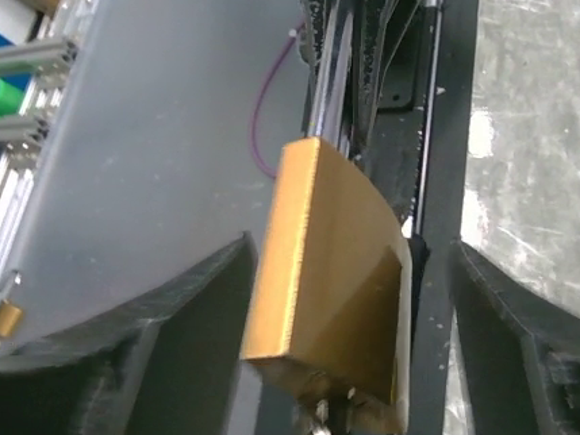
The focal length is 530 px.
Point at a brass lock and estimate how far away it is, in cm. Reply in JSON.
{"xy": [326, 333], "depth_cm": 9.3}
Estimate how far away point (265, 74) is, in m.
0.58
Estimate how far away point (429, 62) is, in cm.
51.2
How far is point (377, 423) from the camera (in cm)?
11.0
